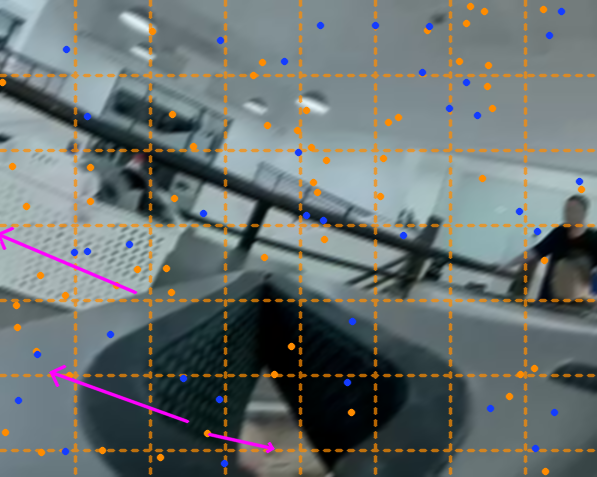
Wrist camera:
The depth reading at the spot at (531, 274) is three hundred twenty-one centimetres.
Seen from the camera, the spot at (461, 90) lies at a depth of four hundred five centimetres.
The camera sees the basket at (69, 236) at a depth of forty-six centimetres.
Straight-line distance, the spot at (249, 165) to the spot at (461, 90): four hundred seventy-one centimetres.
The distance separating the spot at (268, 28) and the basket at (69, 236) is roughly five hundred thirty-seven centimetres.
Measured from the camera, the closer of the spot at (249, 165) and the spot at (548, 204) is the spot at (548, 204).
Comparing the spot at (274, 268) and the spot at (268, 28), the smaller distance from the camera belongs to the spot at (274, 268).
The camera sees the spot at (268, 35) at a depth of four hundred seventy-eight centimetres.
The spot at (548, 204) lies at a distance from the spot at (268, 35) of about five hundred thirty-eight centimetres.
